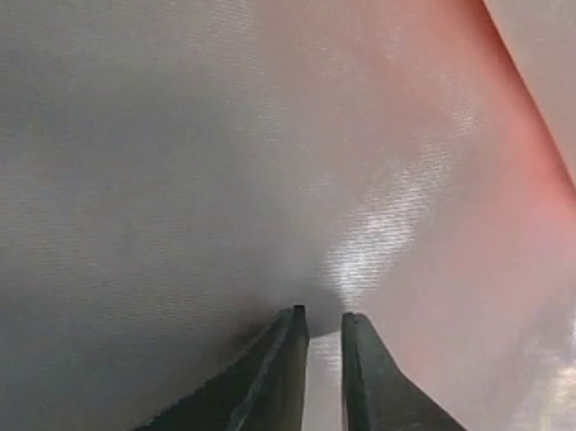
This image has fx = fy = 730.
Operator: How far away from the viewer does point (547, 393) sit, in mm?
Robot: 226
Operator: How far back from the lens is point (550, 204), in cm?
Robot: 20.0
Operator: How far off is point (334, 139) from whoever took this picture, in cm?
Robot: 14.4
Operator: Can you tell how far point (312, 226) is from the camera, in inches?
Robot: 5.7
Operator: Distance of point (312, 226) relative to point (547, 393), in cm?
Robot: 12.5
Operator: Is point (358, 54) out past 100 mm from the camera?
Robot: yes
